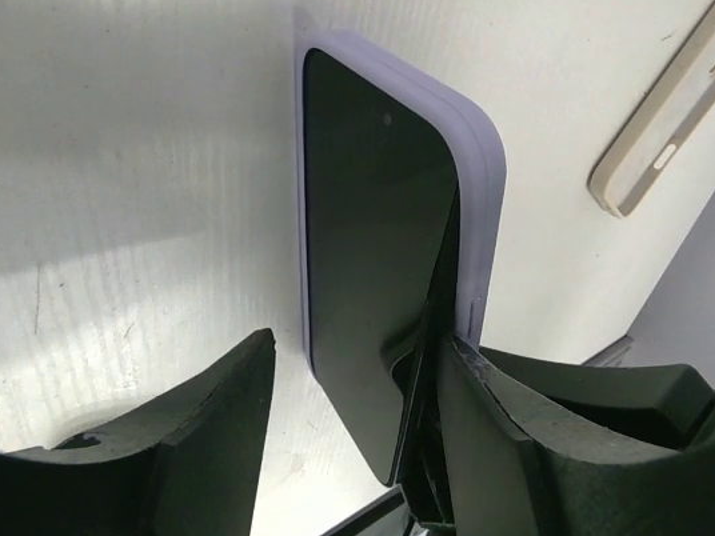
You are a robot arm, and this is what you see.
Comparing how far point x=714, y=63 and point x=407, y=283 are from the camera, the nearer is point x=407, y=283.
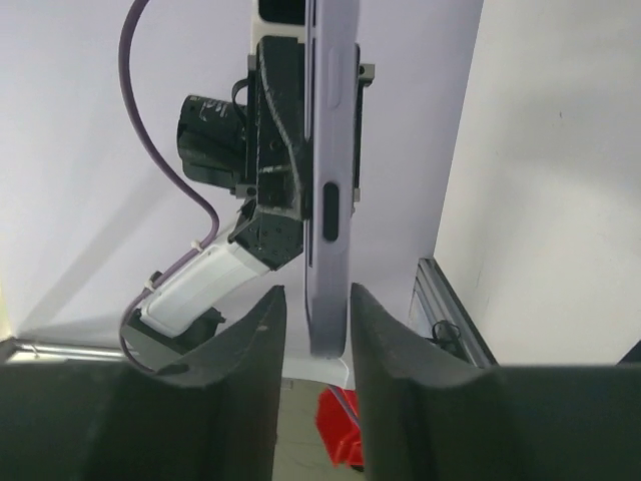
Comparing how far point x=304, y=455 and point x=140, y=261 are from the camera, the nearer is point x=140, y=261.
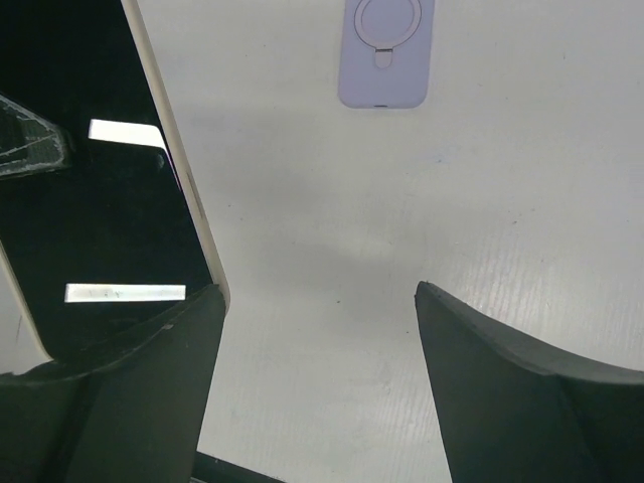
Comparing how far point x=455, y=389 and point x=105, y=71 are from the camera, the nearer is point x=455, y=389.
